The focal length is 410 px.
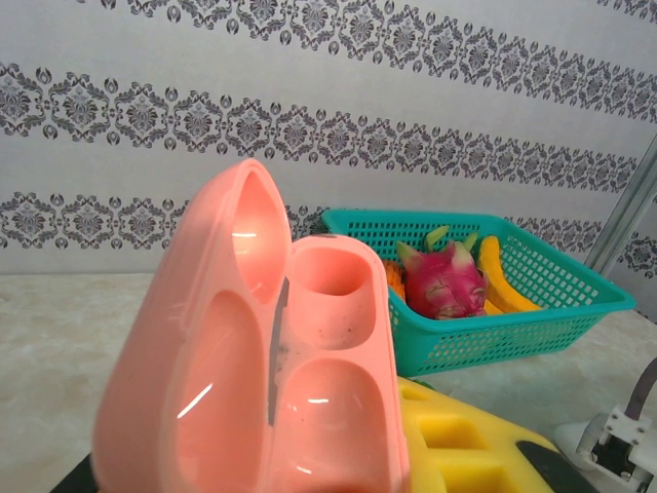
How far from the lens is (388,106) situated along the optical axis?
21.20 inches

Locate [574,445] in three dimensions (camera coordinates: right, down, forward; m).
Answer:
(0.247, 0.191, 0.390)

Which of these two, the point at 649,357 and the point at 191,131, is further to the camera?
the point at 649,357

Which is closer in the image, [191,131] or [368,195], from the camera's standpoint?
[191,131]

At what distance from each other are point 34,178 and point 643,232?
1.005 m

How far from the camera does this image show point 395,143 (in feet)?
1.866

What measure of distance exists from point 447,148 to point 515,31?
0.176 m

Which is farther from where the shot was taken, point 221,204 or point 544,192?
point 544,192

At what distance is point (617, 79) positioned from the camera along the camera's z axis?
644 millimetres

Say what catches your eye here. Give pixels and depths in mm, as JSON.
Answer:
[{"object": "open pink case", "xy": [246, 390], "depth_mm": 65}]

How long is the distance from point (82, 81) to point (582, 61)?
68.0cm

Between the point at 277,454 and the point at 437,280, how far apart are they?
1.499 ft

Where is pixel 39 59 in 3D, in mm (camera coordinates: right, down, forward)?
(-277, -187, 392)

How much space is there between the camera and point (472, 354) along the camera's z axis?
0.462 metres

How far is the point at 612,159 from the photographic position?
732 mm

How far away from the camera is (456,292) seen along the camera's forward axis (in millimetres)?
482

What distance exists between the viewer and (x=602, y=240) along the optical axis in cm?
82.6

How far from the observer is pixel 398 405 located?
65 mm
